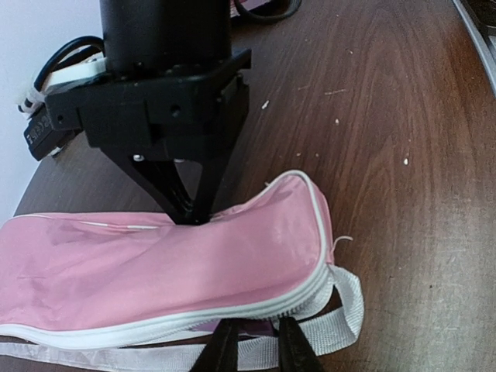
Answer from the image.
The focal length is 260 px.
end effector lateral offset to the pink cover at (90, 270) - left by 132 millimetres
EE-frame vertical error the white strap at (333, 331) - down by 16 millimetres
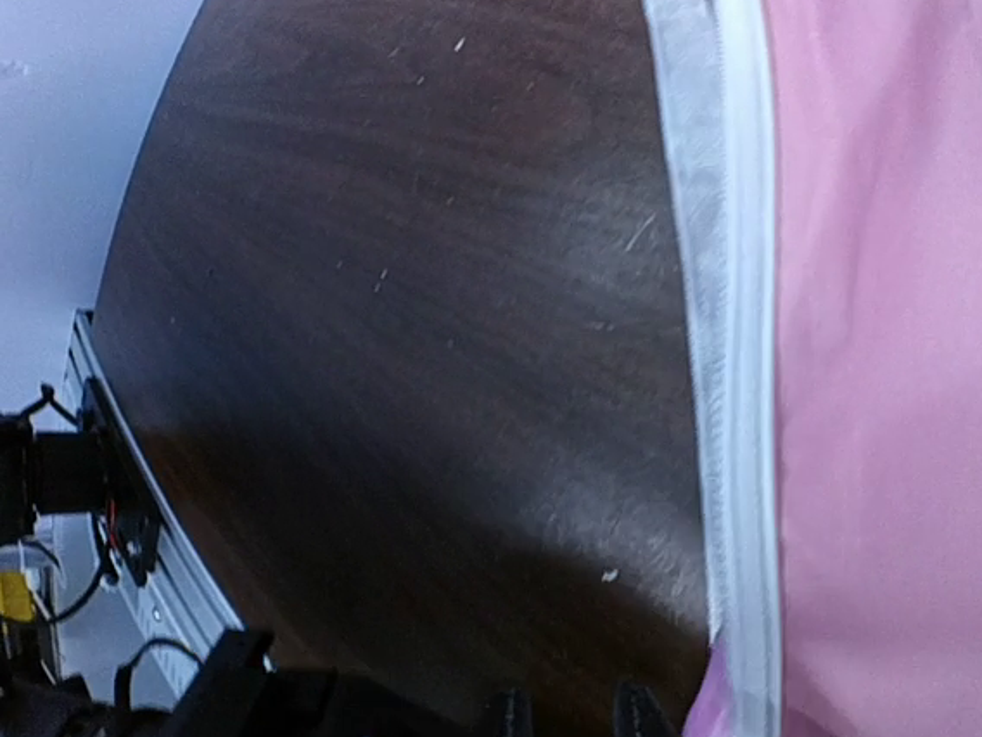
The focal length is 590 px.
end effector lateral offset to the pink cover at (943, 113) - right by 89 millimetres
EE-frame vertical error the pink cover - up by 106 millimetres
